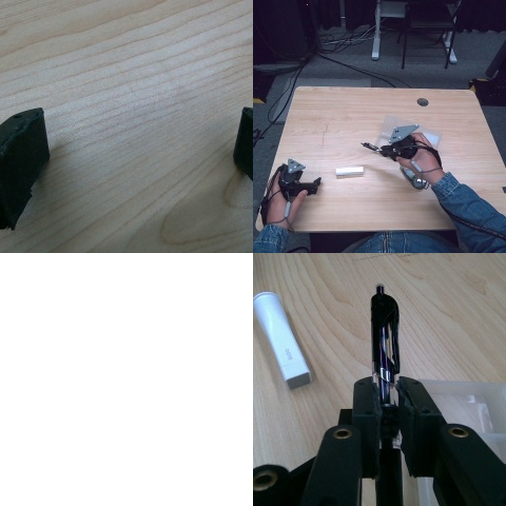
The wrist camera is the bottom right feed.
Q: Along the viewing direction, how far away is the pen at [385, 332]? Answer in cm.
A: about 9.7cm
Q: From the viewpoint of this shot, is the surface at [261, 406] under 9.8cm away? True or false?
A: false
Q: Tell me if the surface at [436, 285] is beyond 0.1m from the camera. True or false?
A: true
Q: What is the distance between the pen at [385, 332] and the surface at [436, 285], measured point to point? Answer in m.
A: about 0.208m
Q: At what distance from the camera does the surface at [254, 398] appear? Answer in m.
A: about 0.172m
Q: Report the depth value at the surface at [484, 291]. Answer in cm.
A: about 28.0cm
